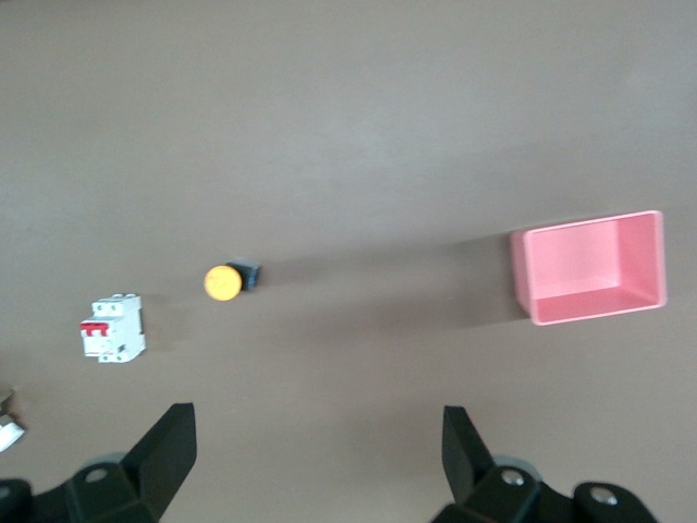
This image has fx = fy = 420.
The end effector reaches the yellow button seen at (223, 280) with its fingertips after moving 12.6 cm to the left, 0.6 cm up and 30.2 cm forward.
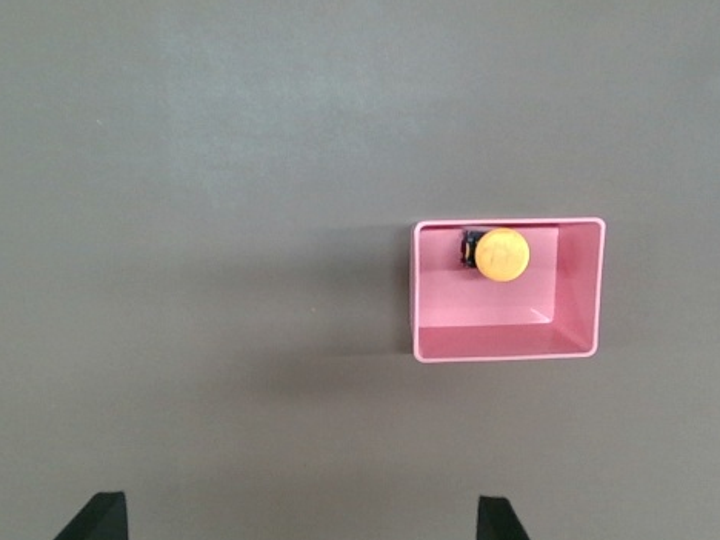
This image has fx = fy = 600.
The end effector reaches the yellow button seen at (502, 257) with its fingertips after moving 12.6 cm to the right, 5.5 cm up and 27.7 cm forward.
